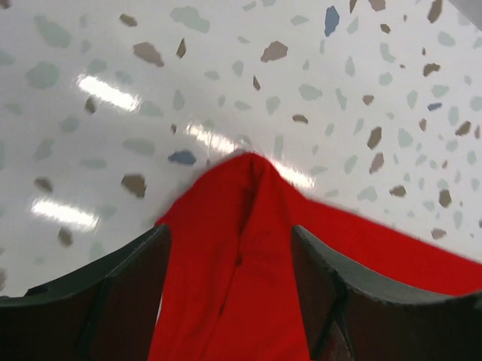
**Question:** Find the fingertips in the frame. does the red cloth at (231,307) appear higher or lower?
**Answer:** lower

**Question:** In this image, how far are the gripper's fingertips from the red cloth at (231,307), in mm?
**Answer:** ~123 millimetres

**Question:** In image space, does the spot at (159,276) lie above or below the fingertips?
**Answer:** below

